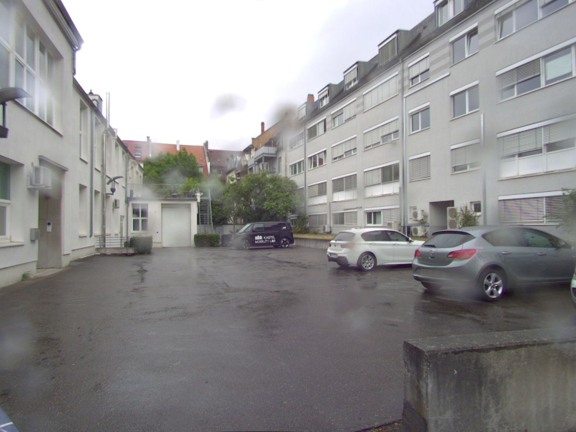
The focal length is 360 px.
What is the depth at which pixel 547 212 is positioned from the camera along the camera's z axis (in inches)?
657

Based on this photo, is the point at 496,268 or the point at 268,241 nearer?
the point at 496,268

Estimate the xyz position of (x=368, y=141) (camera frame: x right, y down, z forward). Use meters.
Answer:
(6.32, -5.72, 28.87)

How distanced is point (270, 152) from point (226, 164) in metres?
30.8

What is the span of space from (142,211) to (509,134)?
2795cm

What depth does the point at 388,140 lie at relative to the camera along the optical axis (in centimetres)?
2566

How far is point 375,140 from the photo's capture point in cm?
2810

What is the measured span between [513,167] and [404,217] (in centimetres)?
774

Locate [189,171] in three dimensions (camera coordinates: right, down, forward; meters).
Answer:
(-16.75, -7.35, 60.07)

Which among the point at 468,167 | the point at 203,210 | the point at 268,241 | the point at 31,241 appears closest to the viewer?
the point at 31,241

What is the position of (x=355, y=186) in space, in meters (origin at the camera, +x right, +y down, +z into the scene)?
(5.59, -2.44, 30.67)

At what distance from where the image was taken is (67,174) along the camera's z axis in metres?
12.8

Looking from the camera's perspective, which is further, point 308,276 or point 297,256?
point 297,256

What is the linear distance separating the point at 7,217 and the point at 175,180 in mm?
51310

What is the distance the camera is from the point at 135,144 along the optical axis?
7253 cm

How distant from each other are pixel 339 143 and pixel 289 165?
11847mm

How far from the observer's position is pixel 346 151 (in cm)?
3201

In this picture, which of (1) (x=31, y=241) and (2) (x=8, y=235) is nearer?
(2) (x=8, y=235)

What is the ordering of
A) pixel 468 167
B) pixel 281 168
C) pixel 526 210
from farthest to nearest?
pixel 281 168
pixel 468 167
pixel 526 210

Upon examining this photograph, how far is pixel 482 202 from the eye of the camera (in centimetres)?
1953

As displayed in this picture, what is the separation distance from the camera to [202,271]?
1222cm

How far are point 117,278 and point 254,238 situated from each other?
1480 cm

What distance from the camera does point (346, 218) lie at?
32.1 meters
